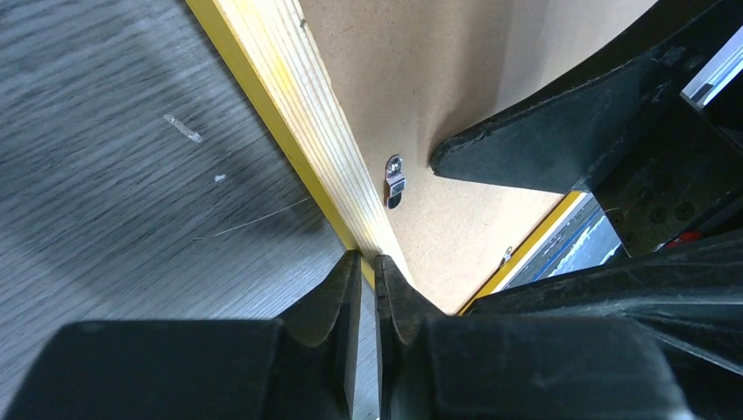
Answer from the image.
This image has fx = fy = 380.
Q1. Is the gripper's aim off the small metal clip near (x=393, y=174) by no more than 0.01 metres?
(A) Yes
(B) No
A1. (B) No

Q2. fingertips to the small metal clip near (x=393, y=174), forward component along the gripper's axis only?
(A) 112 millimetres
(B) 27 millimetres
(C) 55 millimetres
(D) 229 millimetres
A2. (B) 27 millimetres

